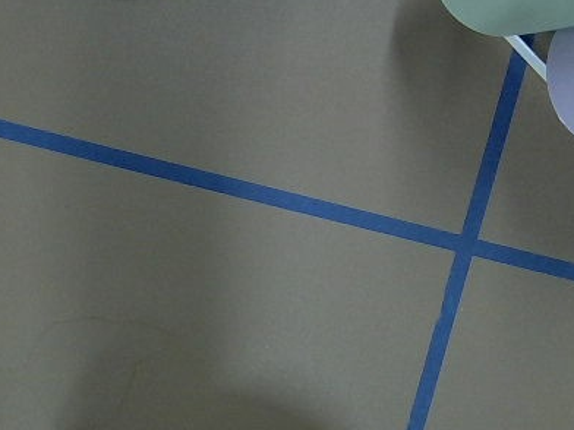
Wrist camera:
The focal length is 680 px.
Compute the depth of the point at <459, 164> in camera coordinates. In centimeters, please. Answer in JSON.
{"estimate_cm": 38.0}

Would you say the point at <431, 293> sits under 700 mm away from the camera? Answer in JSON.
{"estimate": true}

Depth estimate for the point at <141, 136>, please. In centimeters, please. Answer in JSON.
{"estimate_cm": 38.0}

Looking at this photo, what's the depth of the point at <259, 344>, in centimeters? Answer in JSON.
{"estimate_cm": 39.2}

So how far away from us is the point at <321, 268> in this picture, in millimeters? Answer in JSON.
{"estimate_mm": 387}

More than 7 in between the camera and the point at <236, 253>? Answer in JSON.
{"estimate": true}

